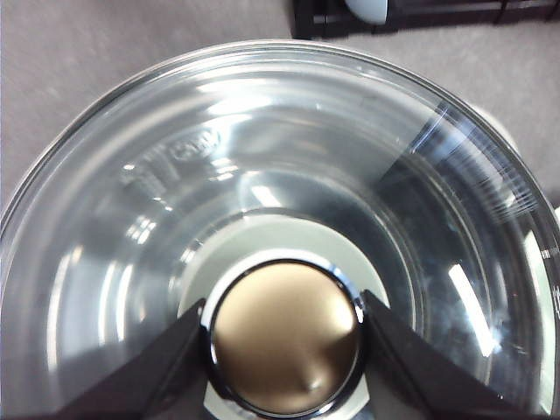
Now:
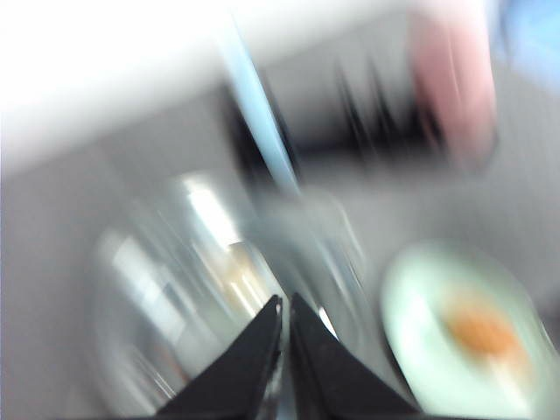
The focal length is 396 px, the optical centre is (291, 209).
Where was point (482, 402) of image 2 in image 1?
out of view
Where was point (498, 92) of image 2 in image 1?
out of view
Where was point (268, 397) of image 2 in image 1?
on the gripper
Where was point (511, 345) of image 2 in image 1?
out of view
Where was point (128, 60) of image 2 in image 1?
out of view
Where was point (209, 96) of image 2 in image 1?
out of view
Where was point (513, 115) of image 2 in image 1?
out of view
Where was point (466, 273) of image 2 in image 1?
out of view
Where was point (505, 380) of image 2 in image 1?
out of view
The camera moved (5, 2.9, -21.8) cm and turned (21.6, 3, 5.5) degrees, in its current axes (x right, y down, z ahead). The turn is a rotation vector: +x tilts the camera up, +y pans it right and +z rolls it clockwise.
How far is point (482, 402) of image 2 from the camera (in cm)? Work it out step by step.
In image 1: out of view, so can't triangulate
Depth by eye ≈ 46.2 cm
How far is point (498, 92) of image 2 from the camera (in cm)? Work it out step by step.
In image 1: out of view, so can't triangulate
Depth by eye ≈ 78.4 cm
